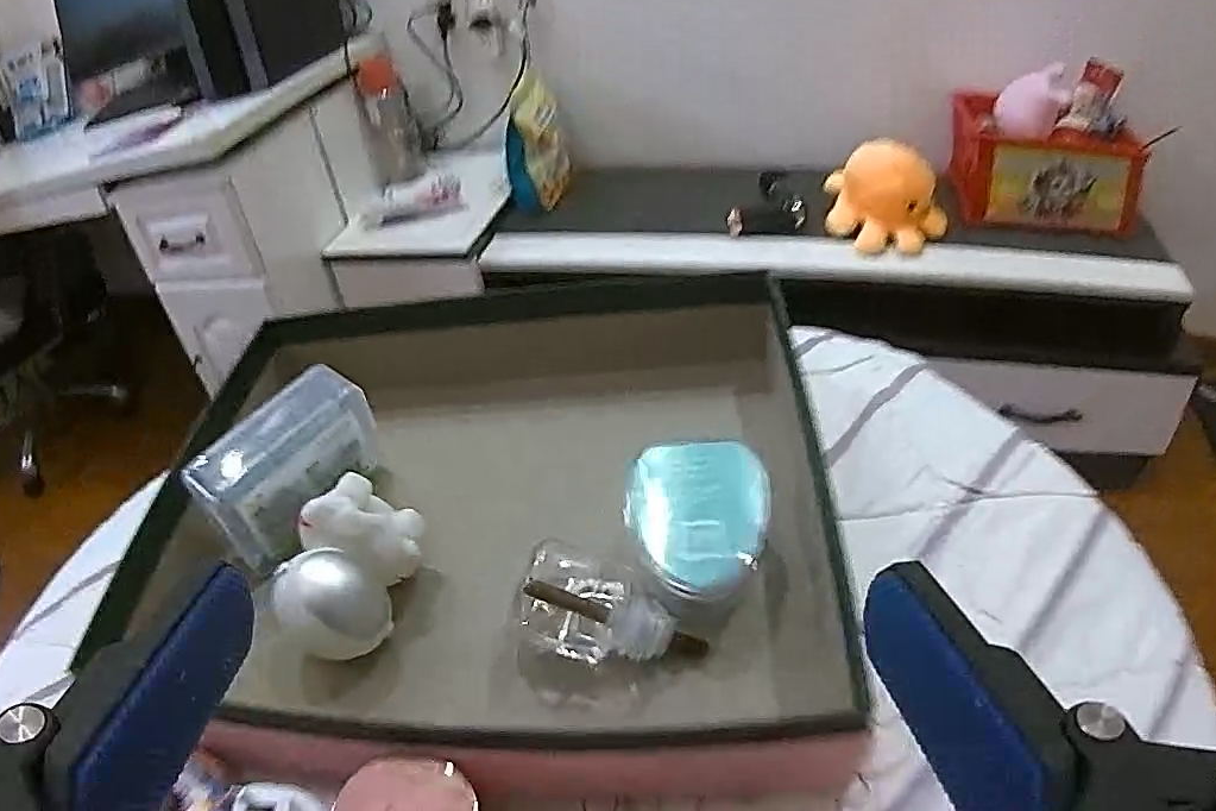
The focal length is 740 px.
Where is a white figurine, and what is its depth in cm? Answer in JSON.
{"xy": [364, 526], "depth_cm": 27.2}
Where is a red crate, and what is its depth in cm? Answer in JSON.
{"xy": [1048, 171], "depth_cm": 95.0}
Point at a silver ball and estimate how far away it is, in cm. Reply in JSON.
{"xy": [329, 599], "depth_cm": 25.2}
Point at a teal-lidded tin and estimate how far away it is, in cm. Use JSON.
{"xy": [694, 510], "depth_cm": 26.4}
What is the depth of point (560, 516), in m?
0.32
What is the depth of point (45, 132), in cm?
170.0
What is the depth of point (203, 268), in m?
1.16
